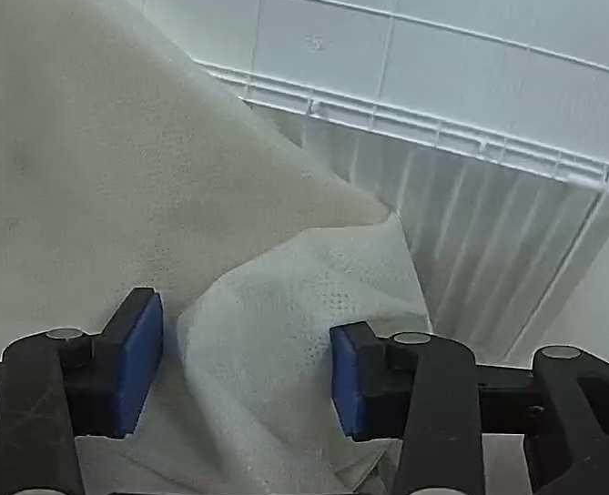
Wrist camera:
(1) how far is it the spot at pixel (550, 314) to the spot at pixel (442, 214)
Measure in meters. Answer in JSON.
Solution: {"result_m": 0.043}
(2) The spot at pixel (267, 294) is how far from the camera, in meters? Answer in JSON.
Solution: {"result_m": 0.133}
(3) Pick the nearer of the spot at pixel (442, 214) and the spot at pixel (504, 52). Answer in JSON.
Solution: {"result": "spot at pixel (504, 52)"}
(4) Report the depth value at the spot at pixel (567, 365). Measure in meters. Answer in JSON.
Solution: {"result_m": 0.091}
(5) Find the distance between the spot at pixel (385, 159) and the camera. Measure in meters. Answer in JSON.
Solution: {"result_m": 0.151}
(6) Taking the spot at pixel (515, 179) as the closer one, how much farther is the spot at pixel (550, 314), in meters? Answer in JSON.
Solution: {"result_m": 0.029}
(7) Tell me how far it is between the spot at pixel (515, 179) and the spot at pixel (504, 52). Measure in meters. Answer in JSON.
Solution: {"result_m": 0.028}
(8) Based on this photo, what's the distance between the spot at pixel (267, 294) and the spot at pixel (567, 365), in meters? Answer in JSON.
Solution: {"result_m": 0.062}
